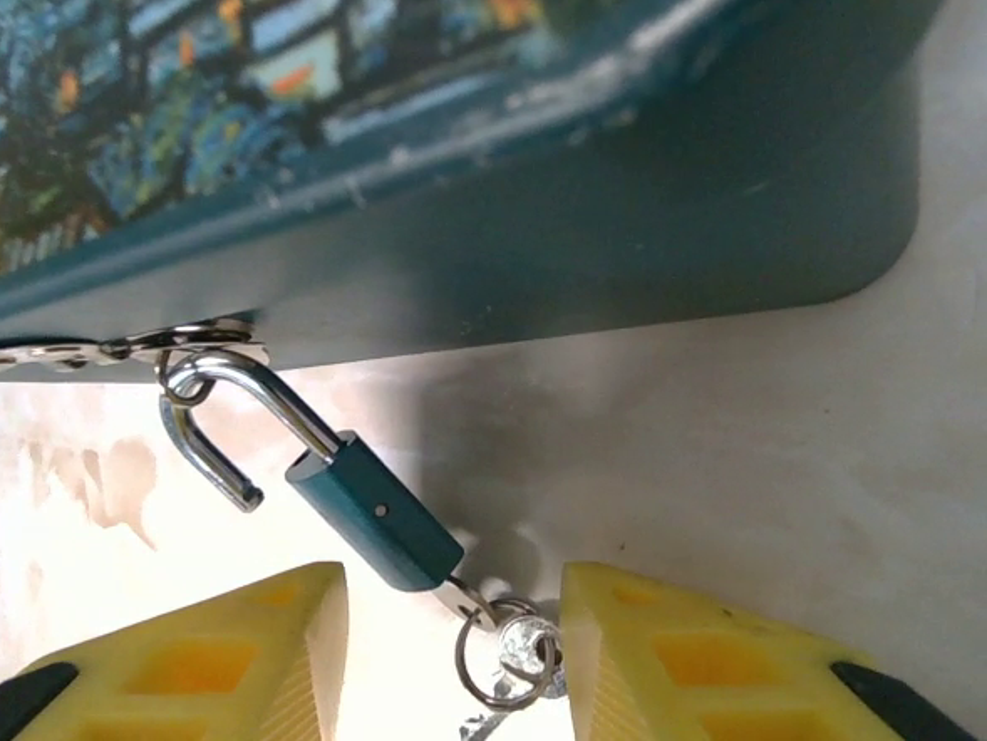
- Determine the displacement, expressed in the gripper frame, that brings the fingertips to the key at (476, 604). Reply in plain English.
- Travel 0.3 cm to the right, 1.0 cm down and 0.7 cm forward.
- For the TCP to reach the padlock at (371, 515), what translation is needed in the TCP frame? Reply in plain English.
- Approximately 1.2 cm to the left, 0.9 cm up and 0.6 cm forward.
